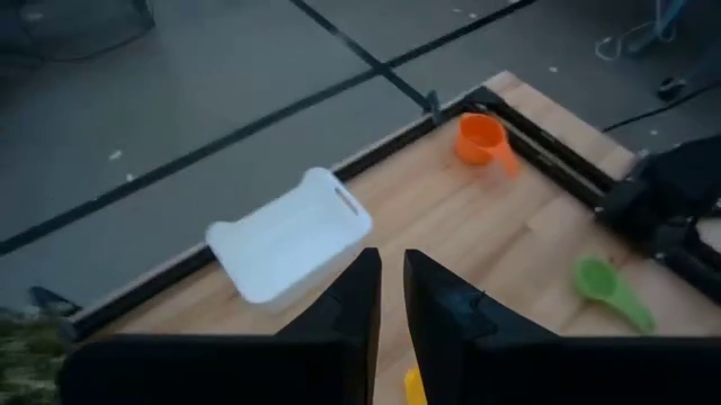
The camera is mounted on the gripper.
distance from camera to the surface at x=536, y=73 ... 91 inches
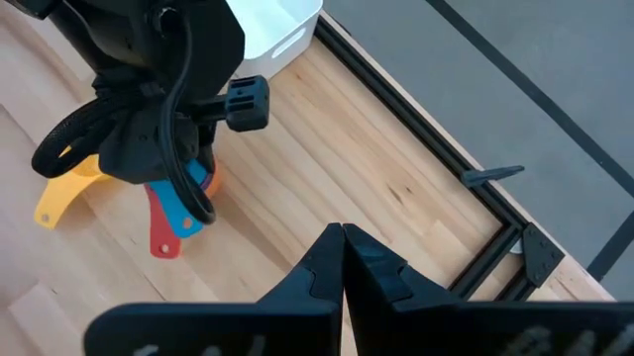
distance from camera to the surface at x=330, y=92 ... 18 inches
